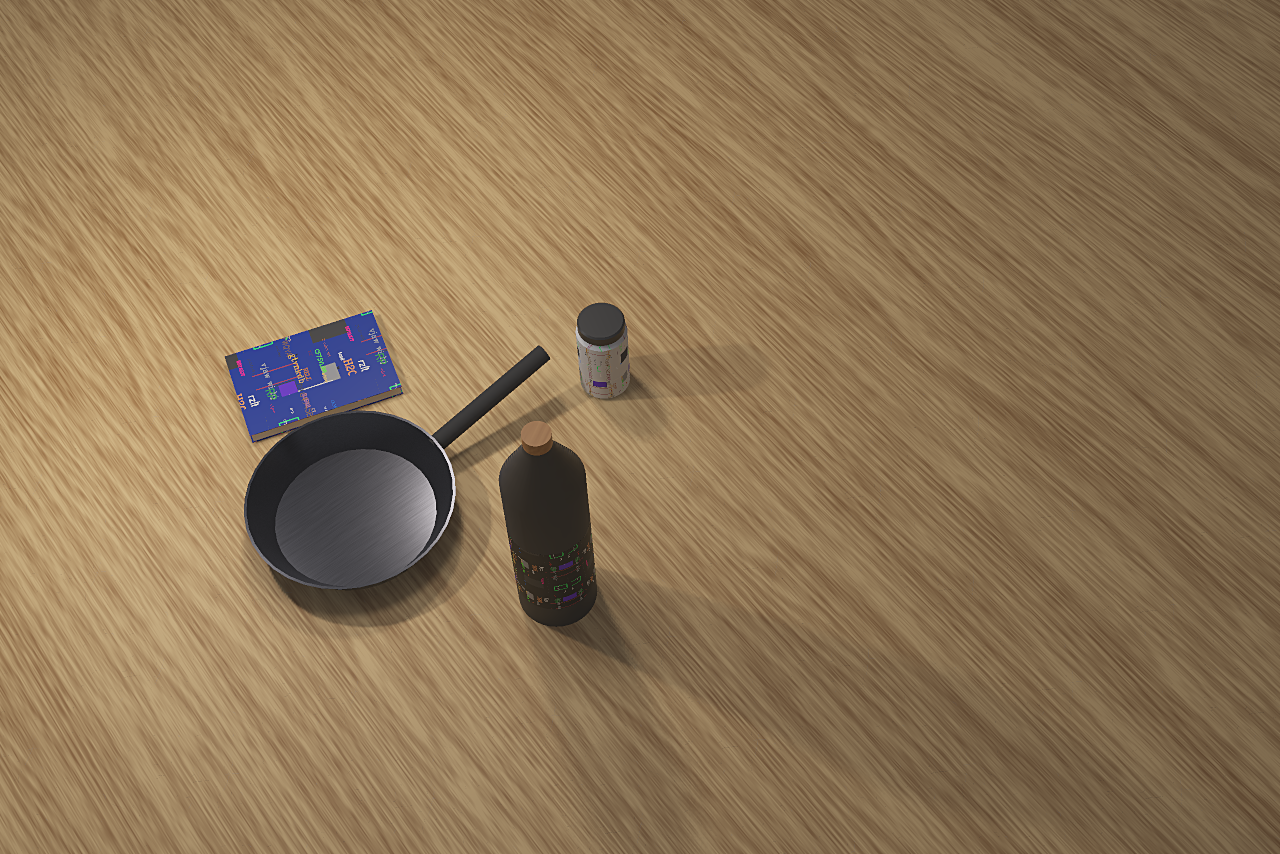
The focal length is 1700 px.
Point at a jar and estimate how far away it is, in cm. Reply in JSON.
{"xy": [603, 350], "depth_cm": 196.8}
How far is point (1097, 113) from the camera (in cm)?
230.1
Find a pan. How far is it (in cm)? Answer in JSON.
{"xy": [361, 491], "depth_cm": 198.0}
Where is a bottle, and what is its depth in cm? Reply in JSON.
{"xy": [549, 528], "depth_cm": 170.7}
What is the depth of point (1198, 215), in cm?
219.2
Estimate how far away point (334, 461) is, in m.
2.006
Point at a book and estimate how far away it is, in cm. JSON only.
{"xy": [312, 375], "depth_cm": 206.5}
